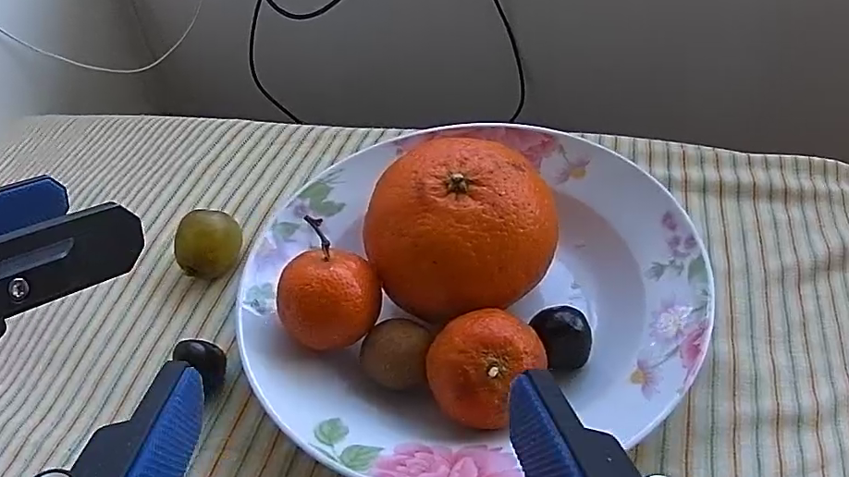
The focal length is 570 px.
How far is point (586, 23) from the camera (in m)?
0.424
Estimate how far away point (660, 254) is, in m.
0.196
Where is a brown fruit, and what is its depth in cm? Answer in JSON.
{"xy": [394, 354], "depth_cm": 18.8}
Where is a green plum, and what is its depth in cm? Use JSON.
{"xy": [209, 244], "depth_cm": 25.8}
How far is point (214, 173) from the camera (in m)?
0.333
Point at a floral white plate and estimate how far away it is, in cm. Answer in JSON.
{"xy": [652, 237], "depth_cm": 20.2}
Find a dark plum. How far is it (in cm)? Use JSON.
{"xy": [561, 336], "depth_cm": 18.0}
